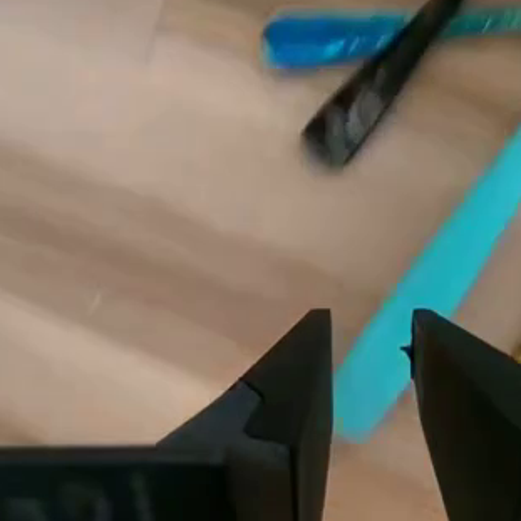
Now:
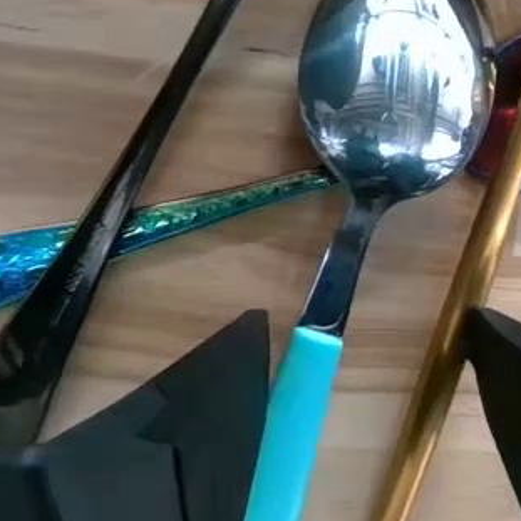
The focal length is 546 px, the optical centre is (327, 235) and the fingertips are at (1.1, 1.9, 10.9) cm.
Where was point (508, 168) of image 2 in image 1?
out of view
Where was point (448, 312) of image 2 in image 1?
out of view
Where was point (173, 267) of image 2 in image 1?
[472, 57]
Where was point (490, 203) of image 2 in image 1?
out of view
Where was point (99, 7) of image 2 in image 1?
out of view
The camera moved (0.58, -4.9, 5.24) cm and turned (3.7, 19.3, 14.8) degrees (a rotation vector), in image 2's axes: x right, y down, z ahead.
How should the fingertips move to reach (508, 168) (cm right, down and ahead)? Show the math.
In image 1: out of view, so can't triangulate
Estimated depth ≈ 9.9 cm
Right of the camera = (x - centre x) * depth / focal length = (508 - 327) * 9.9 / 546 = 3.3 cm
Down from the camera = (y - centre y) * depth / focal length = (168 - 235) * 9.9 / 546 = -1.2 cm
Offset = (right, down, depth) - fingertips = (3.3, -1.2, 9.9) - (1.1, 1.9, 10.9) = (2.2, -3.1, -1.0) cm
Would closing now pinch that exact spot? no
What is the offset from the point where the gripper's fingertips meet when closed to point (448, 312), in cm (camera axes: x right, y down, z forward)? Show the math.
In image 1: out of view, so can't triangulate
Estimated depth ≈ 10.4 cm
Right of the camera = (x - centre x) * depth / focal length = (448 - 327) * 10.4 / 546 = 2.3 cm
Down from the camera = (y - centre y) * depth / focal length = (312 - 235) * 10.4 / 546 = 1.5 cm
Offset = (right, down, depth) - fingertips = (2.3, 1.5, 10.4) - (1.1, 1.9, 10.9) = (1.2, -0.4, -0.5) cm
Would closing now pinch that exact spot? yes
